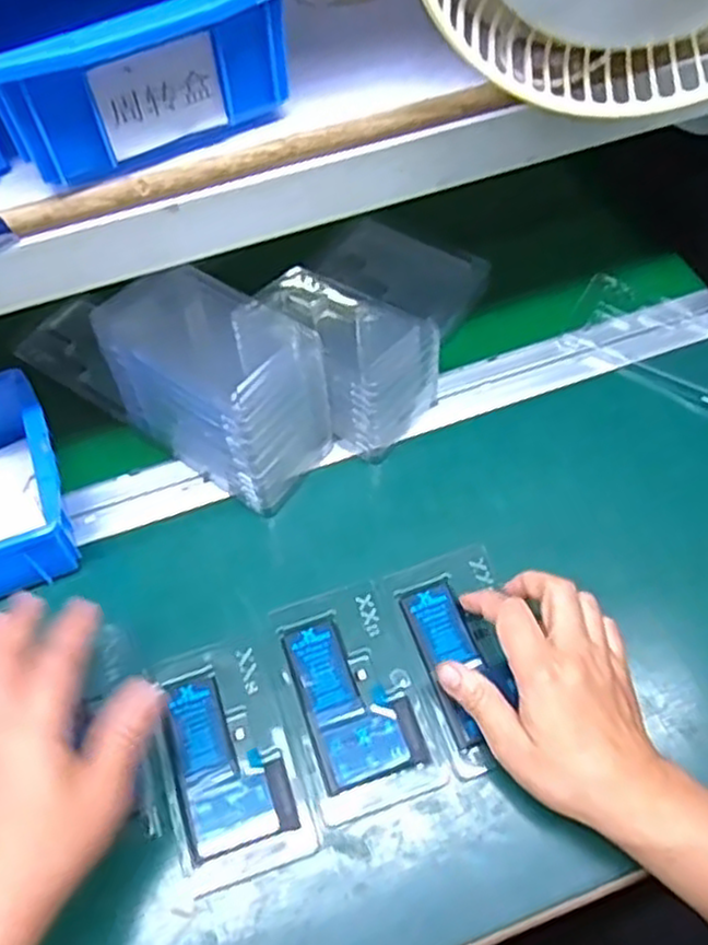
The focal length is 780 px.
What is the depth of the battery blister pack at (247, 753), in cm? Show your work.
Edge pixels: (192, 652), (257, 876)
Physical size ≈ 13.3 cm
Size in pixels = √((257 − 192)² + (876 − 652)²) = 233 px
Depth = focal length × physical size / size in pixels = 780 × 13.3 / 233 = 44.5 cm
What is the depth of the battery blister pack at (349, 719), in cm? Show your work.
Edge pixels: (317, 597), (389, 807)
Physical size ≈ 13.1 cm
Size in pixels = √((389 − 317)² + (807 − 597)²) = 222 px
Depth = focal length × physical size / size in pixels = 780 × 13.1 / 222 = 46.0 cm
